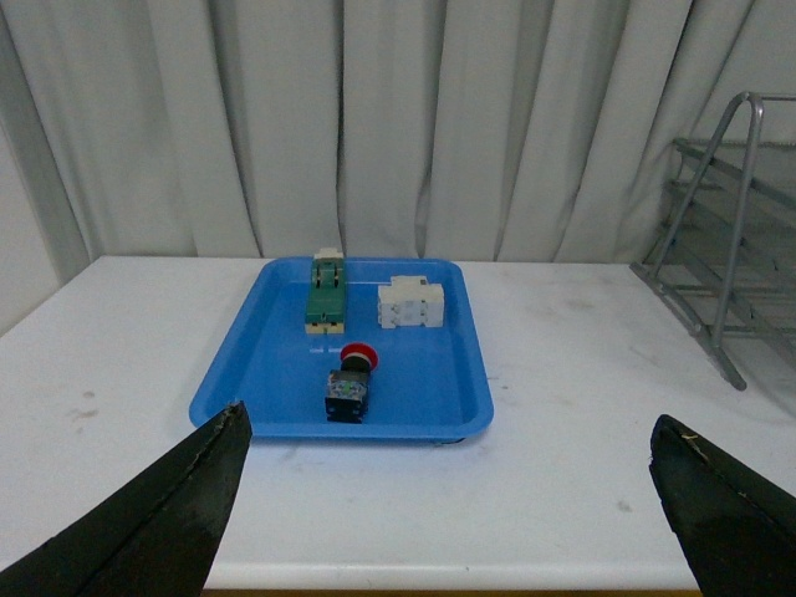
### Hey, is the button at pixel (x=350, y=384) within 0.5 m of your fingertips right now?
Yes.

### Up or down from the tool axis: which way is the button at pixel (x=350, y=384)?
Down.

